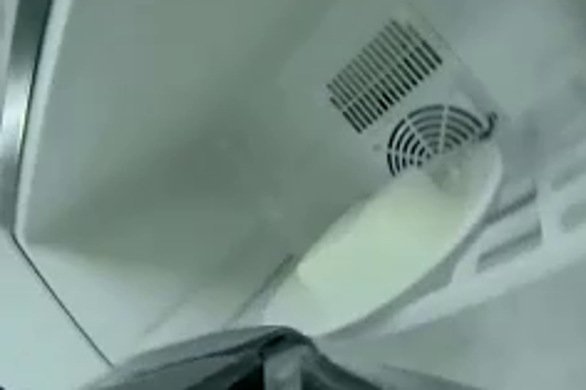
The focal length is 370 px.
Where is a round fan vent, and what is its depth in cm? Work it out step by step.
Pixel: (425, 135)
Edges: (386, 153), (471, 112)
Apparent span = √((471 − 386)² + (153 − 112)²) = 94 px
Actual span ≈ 7.4 cm
Depth = focal length × actual span ÷ apparent span = 370 × 7.4 ÷ 94 = 29.1 cm
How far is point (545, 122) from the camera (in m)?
0.229
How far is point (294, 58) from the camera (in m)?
0.307
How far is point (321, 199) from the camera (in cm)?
35.5
